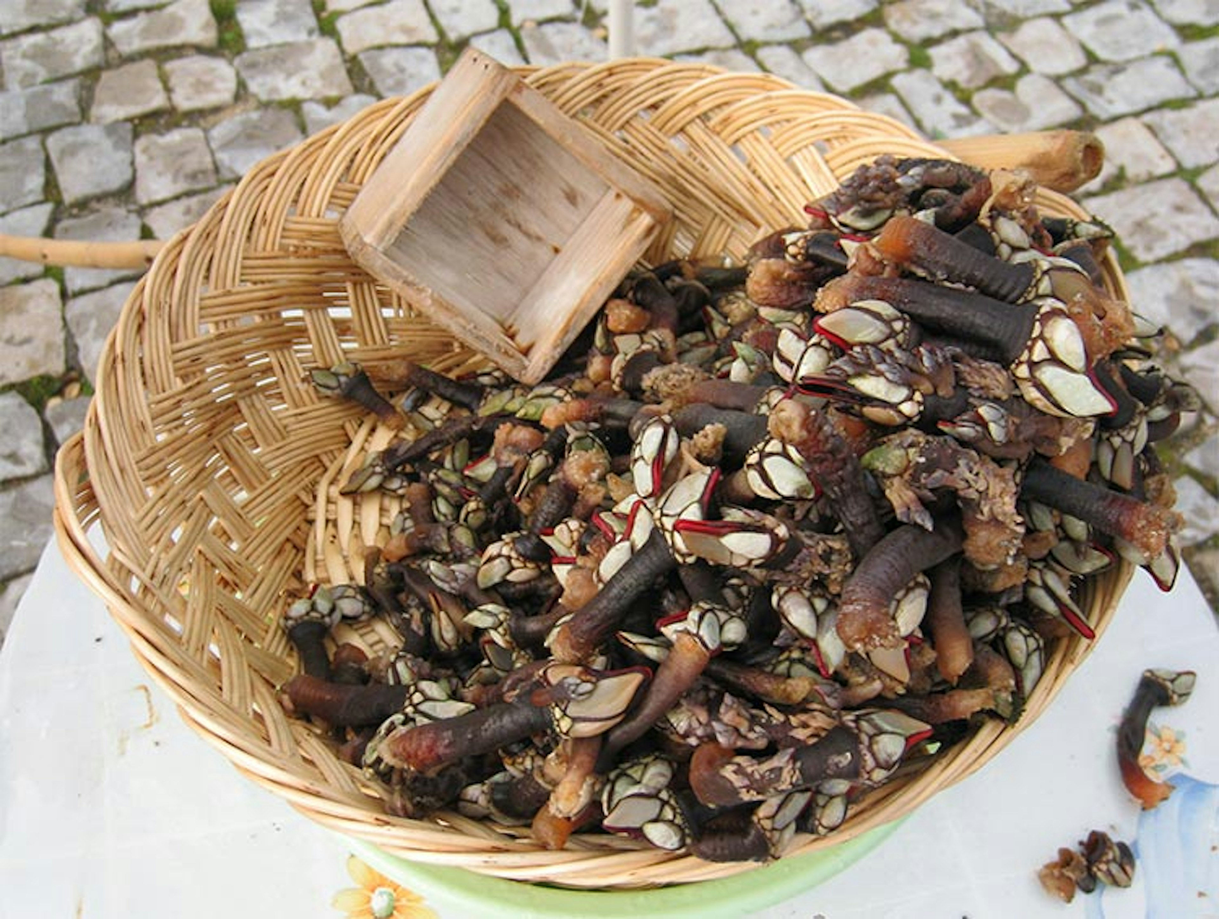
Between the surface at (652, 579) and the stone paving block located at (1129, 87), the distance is 76 centimetres.
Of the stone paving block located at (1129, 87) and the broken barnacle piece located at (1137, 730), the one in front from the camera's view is the broken barnacle piece.
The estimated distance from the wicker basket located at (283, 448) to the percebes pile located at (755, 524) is 30 centimetres.
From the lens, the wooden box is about 85 centimetres away.
